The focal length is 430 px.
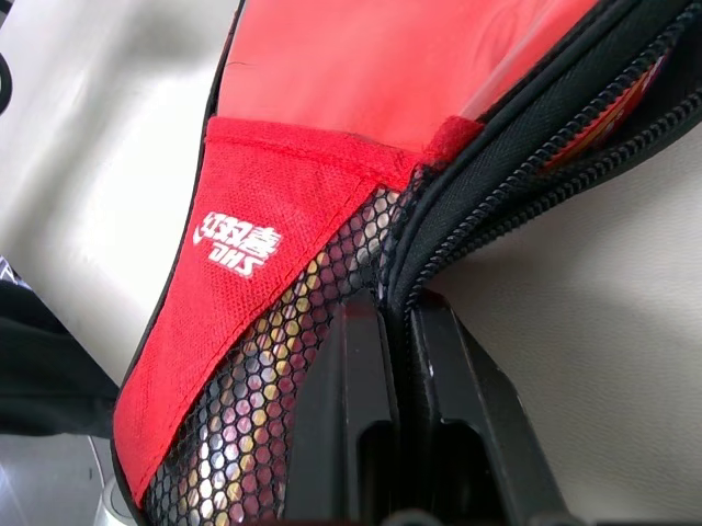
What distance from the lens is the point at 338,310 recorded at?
0.274 feet

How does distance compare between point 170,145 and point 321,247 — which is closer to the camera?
point 321,247

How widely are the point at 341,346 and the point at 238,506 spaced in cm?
4.9

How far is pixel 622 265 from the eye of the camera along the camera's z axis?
9.4cm

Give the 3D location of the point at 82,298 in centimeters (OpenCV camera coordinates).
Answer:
(-14.0, 1.9, 22.8)

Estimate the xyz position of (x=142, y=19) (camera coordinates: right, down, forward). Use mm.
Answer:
(-137, -164, 287)

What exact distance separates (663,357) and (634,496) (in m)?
0.028

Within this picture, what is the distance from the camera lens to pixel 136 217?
222 millimetres

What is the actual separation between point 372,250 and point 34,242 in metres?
0.281

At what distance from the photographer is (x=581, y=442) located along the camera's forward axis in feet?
0.296

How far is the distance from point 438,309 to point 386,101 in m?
0.065

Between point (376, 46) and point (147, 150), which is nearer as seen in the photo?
point (376, 46)

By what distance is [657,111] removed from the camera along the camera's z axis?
0.078 m

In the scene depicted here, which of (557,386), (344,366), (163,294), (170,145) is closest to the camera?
(344,366)

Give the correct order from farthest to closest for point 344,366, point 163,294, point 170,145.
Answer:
1. point 170,145
2. point 163,294
3. point 344,366

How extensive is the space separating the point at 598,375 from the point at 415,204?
0.054m

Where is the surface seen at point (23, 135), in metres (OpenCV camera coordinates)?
(-0.262, -0.104, 0.347)

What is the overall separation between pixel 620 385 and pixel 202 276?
4.13 inches

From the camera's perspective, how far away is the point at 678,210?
0.092 meters

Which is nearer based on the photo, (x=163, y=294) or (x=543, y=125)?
(x=543, y=125)

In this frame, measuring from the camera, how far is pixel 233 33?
0.578 ft

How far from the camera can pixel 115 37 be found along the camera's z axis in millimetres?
302

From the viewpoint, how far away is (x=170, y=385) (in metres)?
0.115
